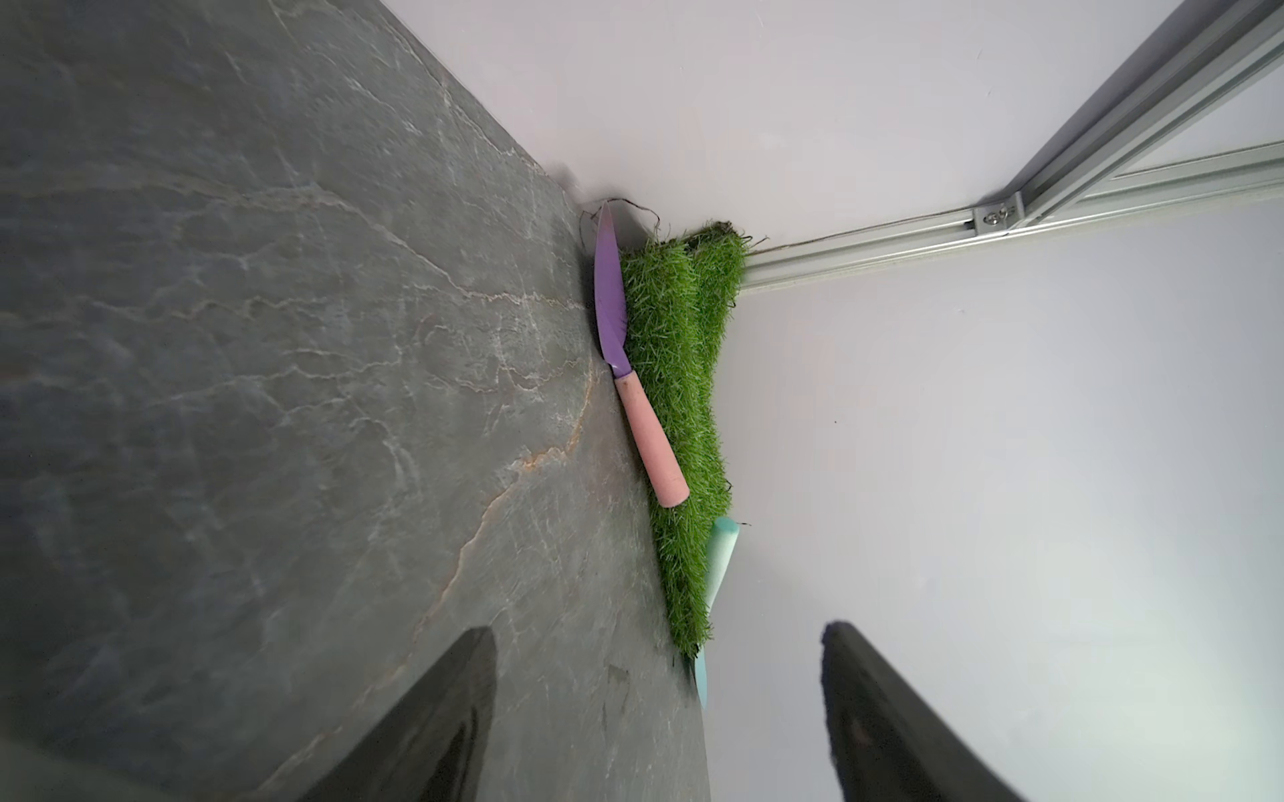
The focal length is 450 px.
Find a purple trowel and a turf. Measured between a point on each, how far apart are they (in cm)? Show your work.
Purple trowel: at (608, 282), depth ≈ 31.7 cm
Turf: at (684, 274), depth ≈ 34.1 cm
Gap across the image ≈ 5.6 cm
Depth gap = 34.1 - 31.7 = 2.4 cm
Distance = sqrt(gap across the image^2 + depth gap^2) = sqrt(5.6^2 + 2.4^2) = 6.1 cm
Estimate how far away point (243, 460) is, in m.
0.096
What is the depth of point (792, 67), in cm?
24.4
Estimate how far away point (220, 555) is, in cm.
9.0
